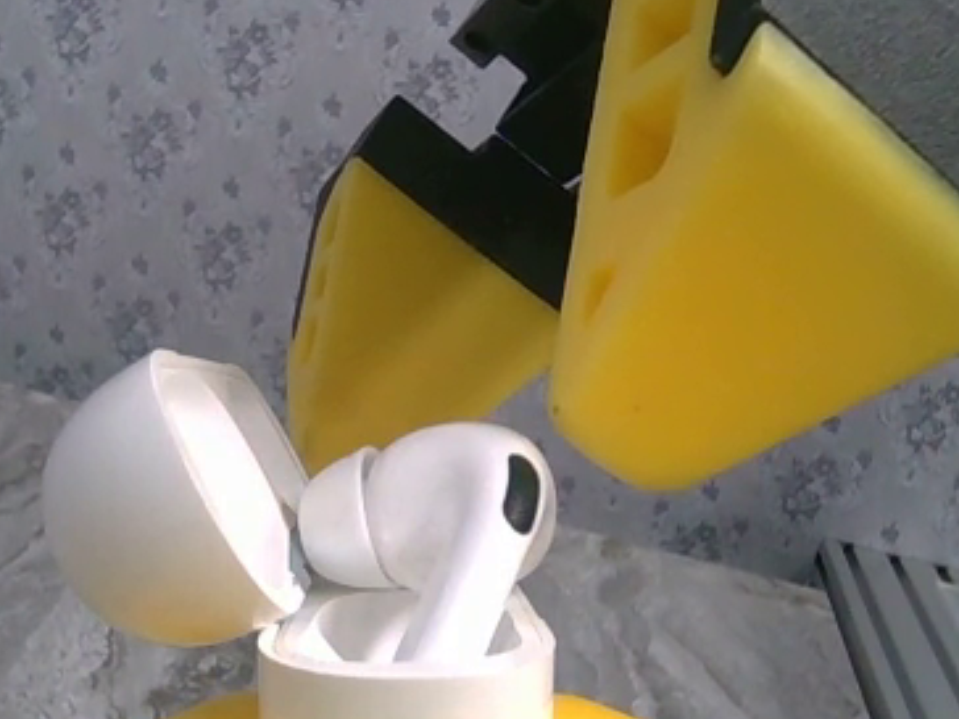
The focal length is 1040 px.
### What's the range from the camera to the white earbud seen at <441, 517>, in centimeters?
7.8cm

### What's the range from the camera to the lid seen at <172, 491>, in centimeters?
6.7cm

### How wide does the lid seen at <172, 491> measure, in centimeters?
2.0cm

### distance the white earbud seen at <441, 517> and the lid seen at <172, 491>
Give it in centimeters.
2.1cm

